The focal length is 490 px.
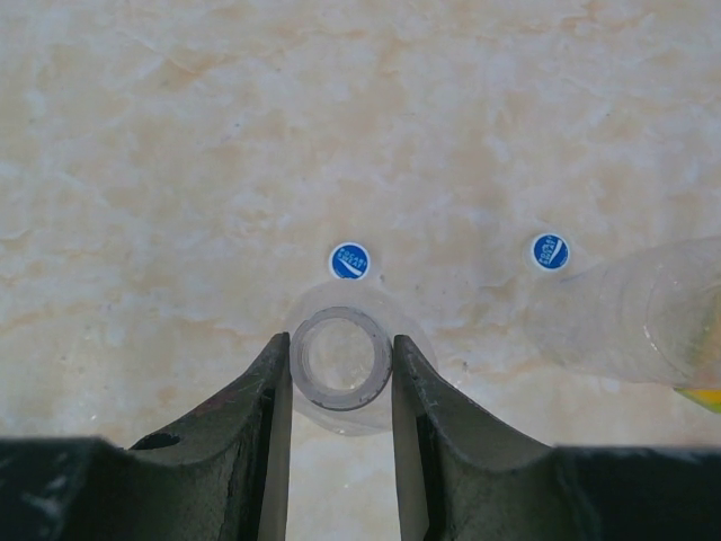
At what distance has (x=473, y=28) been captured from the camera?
1.278 feet

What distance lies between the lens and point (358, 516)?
0.323m

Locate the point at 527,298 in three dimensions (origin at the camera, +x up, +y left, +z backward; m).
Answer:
(-0.020, -0.121, -0.353)

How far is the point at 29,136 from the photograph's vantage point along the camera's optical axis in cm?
35.8

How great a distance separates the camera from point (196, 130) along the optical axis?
0.365 metres

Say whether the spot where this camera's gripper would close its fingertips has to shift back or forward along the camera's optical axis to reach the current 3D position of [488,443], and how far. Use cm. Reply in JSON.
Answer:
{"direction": "back", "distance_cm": 7.8}

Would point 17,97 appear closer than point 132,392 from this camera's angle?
No

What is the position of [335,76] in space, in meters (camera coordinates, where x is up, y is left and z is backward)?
(0.150, 0.020, -0.377)

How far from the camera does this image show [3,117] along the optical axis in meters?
0.360

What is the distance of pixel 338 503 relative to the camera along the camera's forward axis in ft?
1.062

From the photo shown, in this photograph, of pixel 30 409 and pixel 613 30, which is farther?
pixel 613 30

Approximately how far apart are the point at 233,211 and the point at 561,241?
0.237 metres

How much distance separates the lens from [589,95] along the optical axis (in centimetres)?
38.4

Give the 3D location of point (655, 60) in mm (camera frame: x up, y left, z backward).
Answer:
(170, -238, -392)

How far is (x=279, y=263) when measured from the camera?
1.148 feet

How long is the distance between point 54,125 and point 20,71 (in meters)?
0.053

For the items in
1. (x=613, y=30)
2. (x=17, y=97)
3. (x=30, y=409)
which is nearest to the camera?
(x=30, y=409)

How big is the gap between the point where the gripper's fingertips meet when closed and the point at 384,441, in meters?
0.207

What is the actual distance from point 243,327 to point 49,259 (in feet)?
0.486

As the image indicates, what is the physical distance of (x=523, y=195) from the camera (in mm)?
367

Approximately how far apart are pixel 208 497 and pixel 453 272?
317 mm

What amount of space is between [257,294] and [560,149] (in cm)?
25.4

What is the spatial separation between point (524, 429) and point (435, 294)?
0.367ft

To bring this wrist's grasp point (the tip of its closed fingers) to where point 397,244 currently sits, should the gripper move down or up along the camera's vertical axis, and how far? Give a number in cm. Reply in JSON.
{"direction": "up", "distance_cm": 4.1}

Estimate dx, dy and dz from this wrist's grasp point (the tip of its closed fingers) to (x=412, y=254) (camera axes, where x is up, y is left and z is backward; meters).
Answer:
(0.033, -0.043, -0.206)

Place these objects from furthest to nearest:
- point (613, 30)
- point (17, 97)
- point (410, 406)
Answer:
point (613, 30) > point (17, 97) > point (410, 406)

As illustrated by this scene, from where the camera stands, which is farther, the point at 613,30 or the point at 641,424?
the point at 613,30
